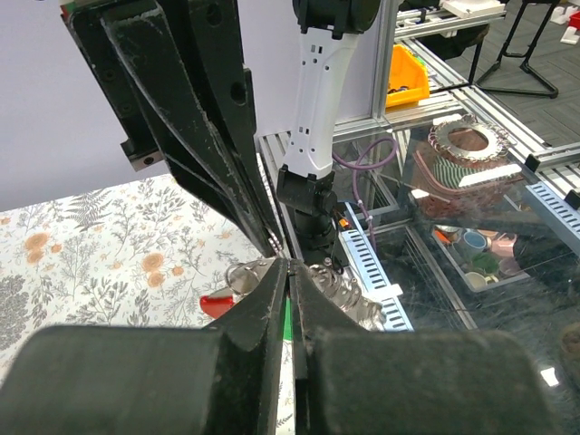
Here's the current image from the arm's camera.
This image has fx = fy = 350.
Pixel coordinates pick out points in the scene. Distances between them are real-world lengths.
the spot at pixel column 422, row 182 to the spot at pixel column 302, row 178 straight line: 31.2cm
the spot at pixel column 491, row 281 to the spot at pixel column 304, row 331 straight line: 57.3cm
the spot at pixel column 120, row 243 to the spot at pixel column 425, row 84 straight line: 78.1cm
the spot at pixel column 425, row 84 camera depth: 86.2cm
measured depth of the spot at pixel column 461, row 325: 50.8cm
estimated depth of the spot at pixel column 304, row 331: 7.6cm
